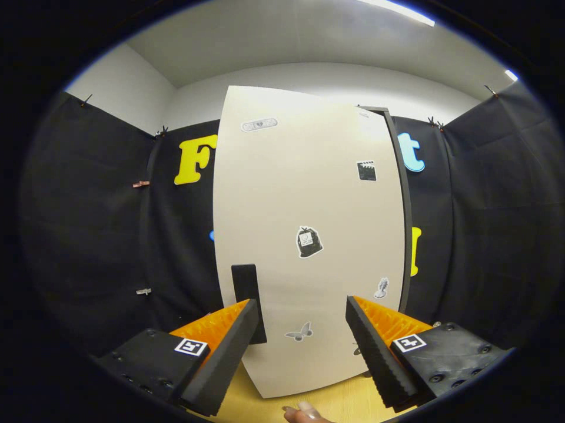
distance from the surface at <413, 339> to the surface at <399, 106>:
1.379 meters
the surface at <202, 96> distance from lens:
0.978 meters
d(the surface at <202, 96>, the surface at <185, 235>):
1.014 meters
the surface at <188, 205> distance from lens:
0.851 meters
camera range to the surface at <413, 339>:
0.057 meters
